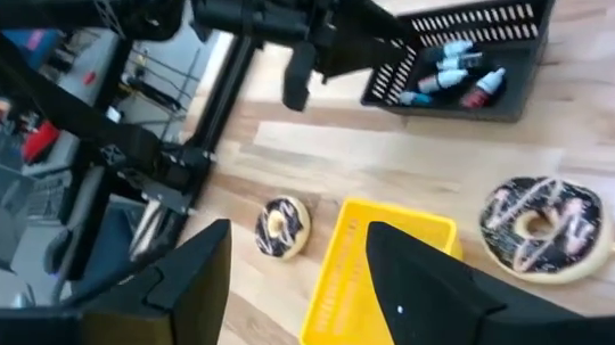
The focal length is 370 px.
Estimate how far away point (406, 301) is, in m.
0.082
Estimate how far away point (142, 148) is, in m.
0.604
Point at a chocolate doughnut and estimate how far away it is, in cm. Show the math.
Position in the image: (547, 228)
Edge pixels: (547, 178), (547, 282)
Size in the image = 282 − 178 = 104 px
Physical size ≈ 7.8 cm
Distance = focal length × physical size ÷ size in the image = 370 × 7.8 ÷ 104 = 27.8 cm
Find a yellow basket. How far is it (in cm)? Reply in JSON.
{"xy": [345, 331], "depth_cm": 37.7}
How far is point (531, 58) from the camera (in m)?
0.303
